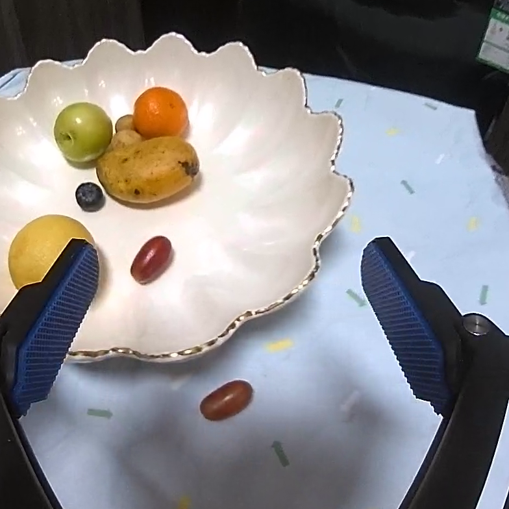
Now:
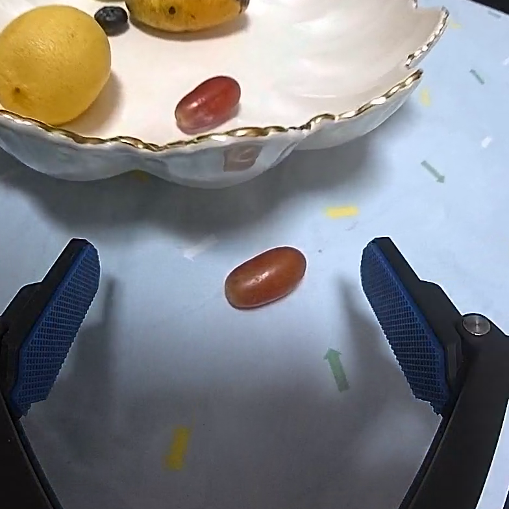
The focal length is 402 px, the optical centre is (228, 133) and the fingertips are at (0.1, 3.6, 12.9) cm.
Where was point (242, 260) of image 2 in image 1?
[208, 392]
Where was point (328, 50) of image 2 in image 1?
[267, 203]
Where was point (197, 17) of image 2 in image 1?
[157, 193]
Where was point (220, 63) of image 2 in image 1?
[179, 226]
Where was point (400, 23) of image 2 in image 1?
[325, 179]
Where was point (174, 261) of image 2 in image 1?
[162, 392]
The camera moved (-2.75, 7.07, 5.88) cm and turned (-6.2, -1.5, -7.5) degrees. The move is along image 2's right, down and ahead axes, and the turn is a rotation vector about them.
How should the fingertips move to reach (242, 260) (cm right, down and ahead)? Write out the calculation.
Match in image 1: (208, 392)
Lens distortion: too large to triangulate
Depth ~ 14.8 cm
Right of the camera = (x - centre x) * depth / focal length = (242 - 228) * 14.8 / 402 = 0.5 cm
Down from the camera = (y - centre y) * depth / focal length = (260 - 133) * 14.8 / 402 = 4.7 cm
From the fingertips = (right, down, depth) - fingertips = (0.5, 4.7, 14.8) - (0.1, 3.6, 12.9) = (0.4, 1.1, 1.9) cm
Between the fingers? no
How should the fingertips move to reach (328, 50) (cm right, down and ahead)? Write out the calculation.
Match in image 1: (267, 203)
Lens distortion: small
Without the rotation = (267, 203) rotated by (6.2, 1.5, 7.5) degrees = (270, 164)
Shift in y = 164 - 50 = 114 px
Pixels from centre = 164 - 133 = 31 px
Depth = (focal length * move down - pixels from centre * move ahead) / shift = (402 * 7.07 - 31 * 5.88) / 114 = (2842.14 - 182.28) / 114 = 2659.86 / 114 = 23.3 cm
Right of the camera ~ 6.0 cm
Down from the camera ~ -5.0 cm
From the fingertips = (right, down, depth) - fingertips = (6.0, -5.0, 23.3) - (0.1, 3.6, 12.9) = (5.9, -8.6, 10.4) cm
Between the fingers? no
